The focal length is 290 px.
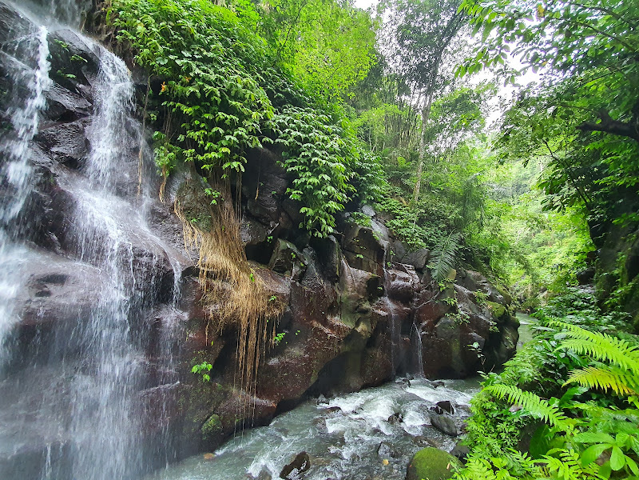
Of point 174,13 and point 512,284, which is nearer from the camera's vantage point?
point 174,13

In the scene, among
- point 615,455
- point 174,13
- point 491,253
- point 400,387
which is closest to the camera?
point 615,455

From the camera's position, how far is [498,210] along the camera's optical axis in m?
12.0

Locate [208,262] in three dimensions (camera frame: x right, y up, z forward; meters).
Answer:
(-2.18, -0.45, 5.66)

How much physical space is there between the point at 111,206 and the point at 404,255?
915cm

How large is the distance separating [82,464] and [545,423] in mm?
5594

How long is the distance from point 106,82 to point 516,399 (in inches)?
338

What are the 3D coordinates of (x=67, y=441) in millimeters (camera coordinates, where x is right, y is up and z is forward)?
(-3381, -2695, 3848)

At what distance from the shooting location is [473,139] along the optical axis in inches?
604

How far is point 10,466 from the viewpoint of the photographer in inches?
134

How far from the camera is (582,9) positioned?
3.28 meters

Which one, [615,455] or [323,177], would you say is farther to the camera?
[323,177]

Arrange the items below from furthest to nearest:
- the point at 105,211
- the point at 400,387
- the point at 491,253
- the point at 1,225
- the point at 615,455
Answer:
the point at 491,253 → the point at 400,387 → the point at 105,211 → the point at 1,225 → the point at 615,455

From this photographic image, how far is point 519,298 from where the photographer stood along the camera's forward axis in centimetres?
1581

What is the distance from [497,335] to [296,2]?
12545mm

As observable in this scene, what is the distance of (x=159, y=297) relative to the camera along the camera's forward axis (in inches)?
195

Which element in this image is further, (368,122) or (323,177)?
(368,122)

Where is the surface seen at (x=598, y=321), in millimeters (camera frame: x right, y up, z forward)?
(3720, -1080, 3822)

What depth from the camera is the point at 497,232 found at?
11.9 m

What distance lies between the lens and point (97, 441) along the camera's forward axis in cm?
411

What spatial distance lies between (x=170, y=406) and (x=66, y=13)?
9201mm

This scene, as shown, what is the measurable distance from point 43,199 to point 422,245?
34.4 feet

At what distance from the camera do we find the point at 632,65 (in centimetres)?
331
